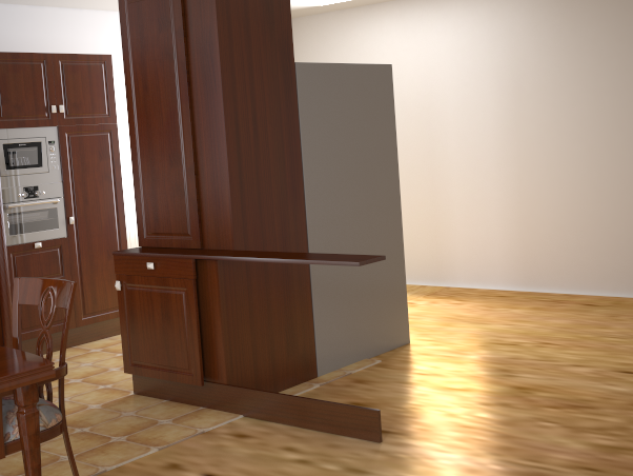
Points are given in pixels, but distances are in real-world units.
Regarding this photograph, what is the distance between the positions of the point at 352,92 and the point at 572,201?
2.47m

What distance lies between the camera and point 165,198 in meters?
4.97

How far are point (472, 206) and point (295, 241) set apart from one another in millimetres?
2950

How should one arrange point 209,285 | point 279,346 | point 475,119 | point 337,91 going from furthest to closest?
point 475,119 > point 337,91 > point 279,346 > point 209,285

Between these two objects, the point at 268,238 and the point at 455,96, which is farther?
the point at 455,96

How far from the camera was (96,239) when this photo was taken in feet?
21.7

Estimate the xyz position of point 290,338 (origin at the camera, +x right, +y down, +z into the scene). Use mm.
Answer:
(-139, 540, 5055)

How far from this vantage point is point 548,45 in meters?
7.03

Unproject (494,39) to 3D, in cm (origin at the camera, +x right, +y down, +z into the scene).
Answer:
(142, -158, 731)

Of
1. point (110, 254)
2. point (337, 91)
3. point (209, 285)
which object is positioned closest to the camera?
point (209, 285)

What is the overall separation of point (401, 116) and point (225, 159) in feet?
11.8

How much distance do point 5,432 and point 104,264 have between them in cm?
394

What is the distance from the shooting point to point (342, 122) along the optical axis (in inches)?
211

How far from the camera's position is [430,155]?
309 inches

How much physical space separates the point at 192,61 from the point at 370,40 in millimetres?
3623

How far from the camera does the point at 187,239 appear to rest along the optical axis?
4903 mm

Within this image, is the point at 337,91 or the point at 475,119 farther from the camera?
the point at 475,119

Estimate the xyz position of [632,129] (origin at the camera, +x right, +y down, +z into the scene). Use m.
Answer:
(2.30, -0.79, 6.70)

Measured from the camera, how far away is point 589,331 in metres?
5.89

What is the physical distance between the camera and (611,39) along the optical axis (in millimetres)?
6705

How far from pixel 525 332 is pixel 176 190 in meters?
2.50

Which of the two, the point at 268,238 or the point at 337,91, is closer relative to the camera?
the point at 268,238

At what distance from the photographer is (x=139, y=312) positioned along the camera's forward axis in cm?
497
